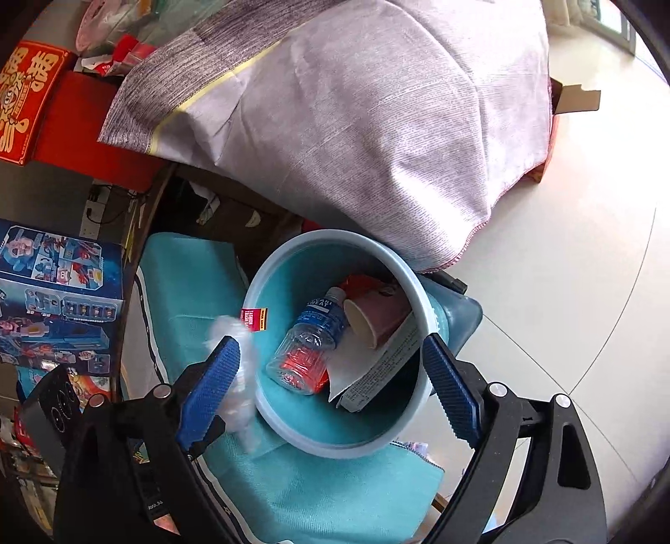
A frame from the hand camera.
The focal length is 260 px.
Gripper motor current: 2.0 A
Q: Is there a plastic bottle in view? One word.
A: Yes
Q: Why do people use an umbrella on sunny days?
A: It gives them shade and protects their skin from the sun.
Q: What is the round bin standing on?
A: A turquoise cloth or mat
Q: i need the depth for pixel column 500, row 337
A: Roughly 0.472 metres
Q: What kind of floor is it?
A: Pale tiled floor
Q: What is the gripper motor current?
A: 2.0 A
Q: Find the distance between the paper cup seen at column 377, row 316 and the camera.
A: Roughly 0.277 metres
